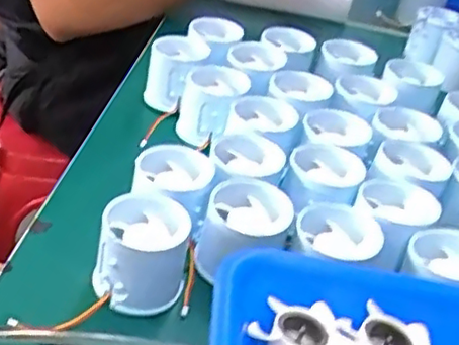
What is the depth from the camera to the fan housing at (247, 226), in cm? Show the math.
Edges: (213, 189), (212, 284)
True size across the view ≈ 6.0 cm
Apparent size = sqrt((213 - 212)^2 + (284 - 189)^2) = 95 px
Focal length ≈ 660 px
Distance from the camera = focal length * true size / apparent size = 660 * 6.0 / 95 = 41.7 cm
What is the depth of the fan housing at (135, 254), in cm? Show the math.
Edges: (141, 193), (141, 316)
True size across the view ≈ 7.5 cm
Apparent size = 316 - 193 = 123 px
Distance from the camera = focal length * true size / apparent size = 660 * 7.5 / 123 = 40.2 cm
